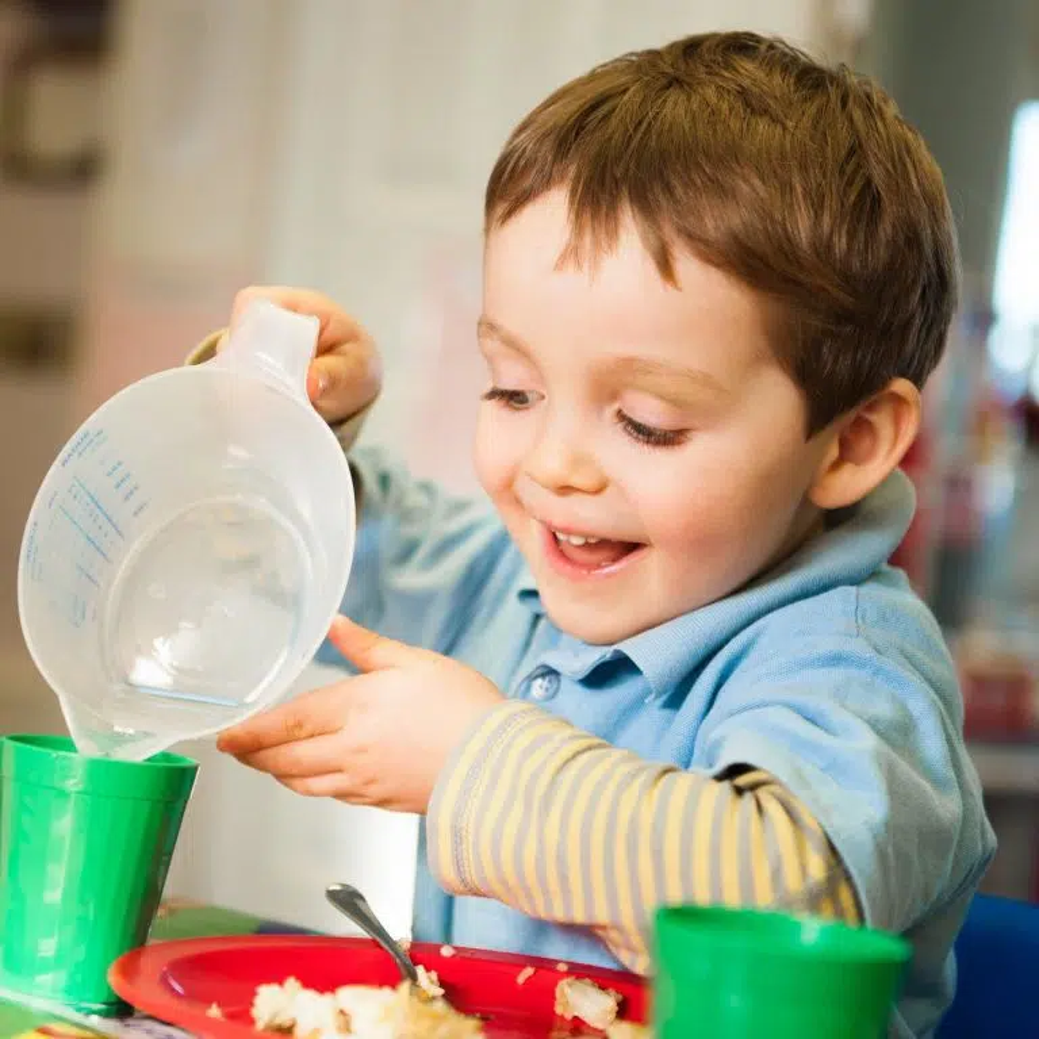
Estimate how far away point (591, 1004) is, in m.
0.888
